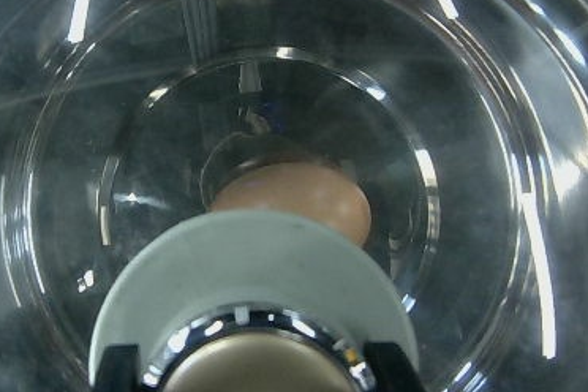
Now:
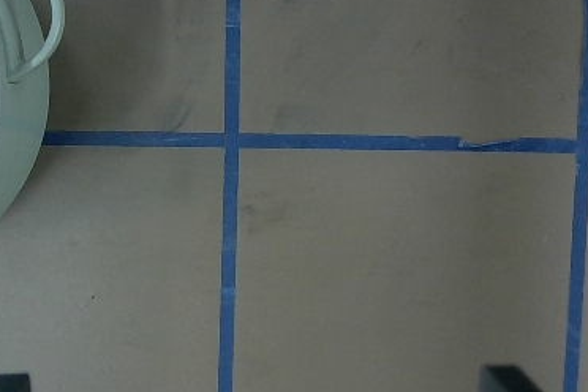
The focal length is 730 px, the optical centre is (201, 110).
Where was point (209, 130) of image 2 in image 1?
out of view
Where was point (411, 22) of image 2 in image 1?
out of view
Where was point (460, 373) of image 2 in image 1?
out of view
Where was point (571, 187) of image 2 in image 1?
out of view
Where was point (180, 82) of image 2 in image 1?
out of view
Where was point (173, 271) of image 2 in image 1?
out of view
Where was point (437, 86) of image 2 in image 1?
out of view
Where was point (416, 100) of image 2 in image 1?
out of view
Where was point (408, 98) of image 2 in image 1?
out of view
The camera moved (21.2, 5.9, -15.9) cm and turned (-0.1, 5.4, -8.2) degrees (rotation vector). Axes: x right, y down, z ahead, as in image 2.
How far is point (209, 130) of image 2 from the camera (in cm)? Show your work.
Match in image 1: out of view, so can't triangulate
Depth by eye ≈ 49.2 cm
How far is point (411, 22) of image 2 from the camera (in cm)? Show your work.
Match in image 1: out of view, so can't triangulate
Depth by eye ≈ 48.6 cm
